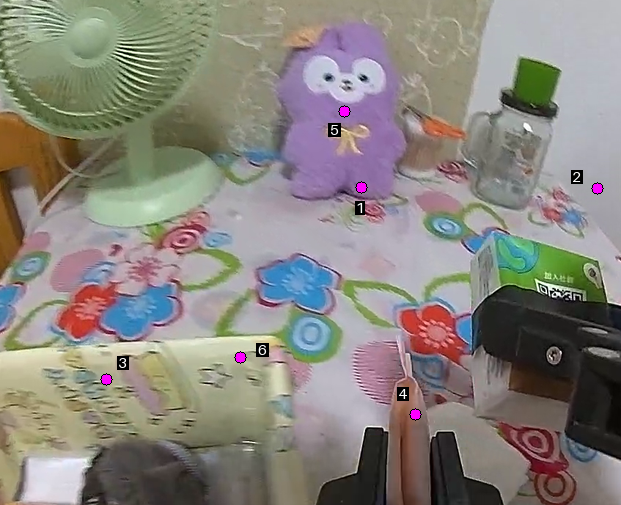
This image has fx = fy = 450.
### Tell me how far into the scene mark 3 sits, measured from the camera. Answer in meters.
0.203 metres.

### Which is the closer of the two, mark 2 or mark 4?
Mark 4.

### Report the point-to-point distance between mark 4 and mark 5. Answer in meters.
0.419 metres.

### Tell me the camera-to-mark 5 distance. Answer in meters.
0.482 metres.

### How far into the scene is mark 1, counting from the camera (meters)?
0.507 metres.

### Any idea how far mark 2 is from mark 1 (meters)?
0.467 metres.

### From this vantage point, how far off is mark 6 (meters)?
0.207 metres.

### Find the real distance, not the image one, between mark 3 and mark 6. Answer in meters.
0.071 metres.

